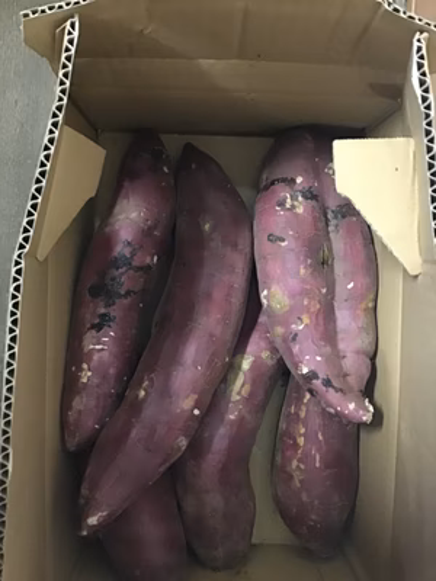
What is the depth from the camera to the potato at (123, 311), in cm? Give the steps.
Edges: (162, 143), (65, 448)
True size across the line of sight ≈ 21.7 cm
Size in pixels = √((162 - 65)² + (448 - 143)²) = 320 px
Focal length ≈ 520 px
Depth = focal length × true size / size in pixels = 520 × 21.7 / 320 = 35.3 cm
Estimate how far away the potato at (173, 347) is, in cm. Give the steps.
Edges: (205, 153), (92, 533)
True size across the line of sight ≈ 26.1 cm
Size in pixels = √((205 - 92)² + (533 - 153)²) = 396 px
Depth = focal length × true size / size in pixels = 520 × 26.1 / 396 = 34.3 cm
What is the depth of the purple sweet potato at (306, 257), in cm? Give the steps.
Edges: (289, 131), (355, 423)
True size across the line of sight ≈ 19.9 cm
Size in pixels = √((355 - 289)² + (423 - 131)²) = 299 px
Depth = focal length × true size / size in pixels = 520 × 19.9 / 299 = 34.6 cm
